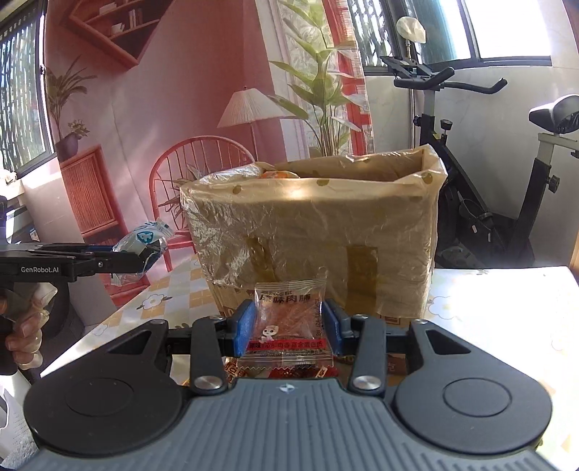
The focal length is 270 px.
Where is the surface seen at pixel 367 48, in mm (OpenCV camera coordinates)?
(497, -1182, 1319)

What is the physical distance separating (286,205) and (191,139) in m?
0.75

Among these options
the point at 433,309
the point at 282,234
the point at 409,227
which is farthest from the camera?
the point at 433,309

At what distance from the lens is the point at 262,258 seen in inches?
11.29

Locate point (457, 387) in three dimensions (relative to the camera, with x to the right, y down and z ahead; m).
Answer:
(0.040, 0.035, 0.048)

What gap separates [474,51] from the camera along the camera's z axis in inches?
34.53

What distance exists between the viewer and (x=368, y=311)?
0.24 meters

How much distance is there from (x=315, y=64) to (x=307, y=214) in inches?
35.48

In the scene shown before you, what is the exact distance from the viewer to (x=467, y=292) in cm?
36.6

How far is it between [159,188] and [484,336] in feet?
3.23

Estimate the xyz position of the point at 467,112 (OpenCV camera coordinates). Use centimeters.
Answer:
(88.8, -62.1, 100.6)

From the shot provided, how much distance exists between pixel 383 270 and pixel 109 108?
3.222ft

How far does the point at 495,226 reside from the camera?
2.568 ft

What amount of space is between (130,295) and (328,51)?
1.25 meters

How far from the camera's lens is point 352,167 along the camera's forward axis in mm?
381

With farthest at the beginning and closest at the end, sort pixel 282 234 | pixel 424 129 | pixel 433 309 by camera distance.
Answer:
1. pixel 424 129
2. pixel 433 309
3. pixel 282 234

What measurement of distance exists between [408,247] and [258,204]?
14.1 cm

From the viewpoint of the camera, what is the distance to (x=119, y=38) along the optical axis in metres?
0.62

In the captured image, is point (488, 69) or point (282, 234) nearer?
point (282, 234)

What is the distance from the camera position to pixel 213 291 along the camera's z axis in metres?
0.38

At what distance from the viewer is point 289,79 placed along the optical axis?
33.97 inches

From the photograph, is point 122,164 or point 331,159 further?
point 122,164

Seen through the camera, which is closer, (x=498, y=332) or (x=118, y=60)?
(x=498, y=332)
